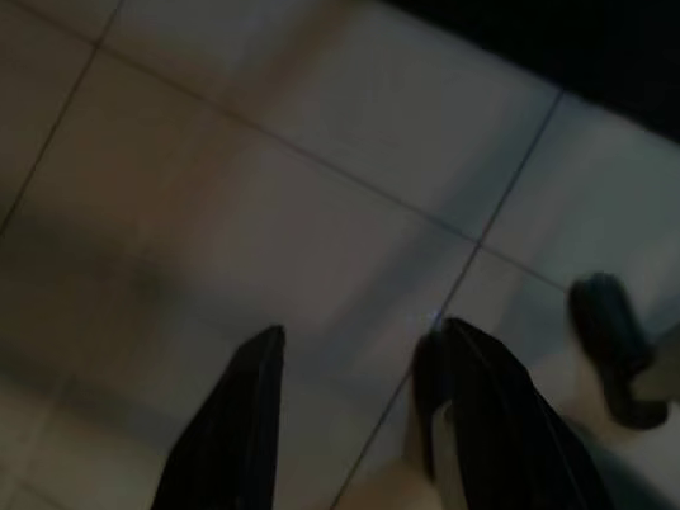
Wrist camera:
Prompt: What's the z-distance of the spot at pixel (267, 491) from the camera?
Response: approximately 0.08 metres

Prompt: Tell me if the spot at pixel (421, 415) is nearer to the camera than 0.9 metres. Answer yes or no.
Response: yes

